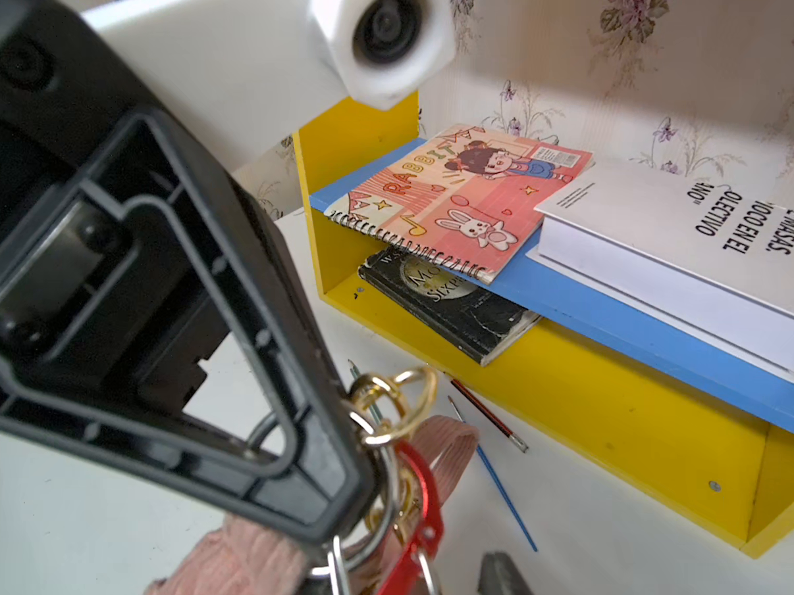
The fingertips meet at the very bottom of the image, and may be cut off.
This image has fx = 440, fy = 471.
Prompt: Does the black book lie closer than 0.22 metres to the tips of the claw? Return a boolean.
Response: false

Prompt: I need to line up with the pencil near (456, 382). How far sideways (m)? Roughly is fine.
Response: right: 0.05

Prompt: In gripper-forward terms, how far away is the pencil near (456, 382) from the tips (m)? Roughly is fine.
Response: 0.34

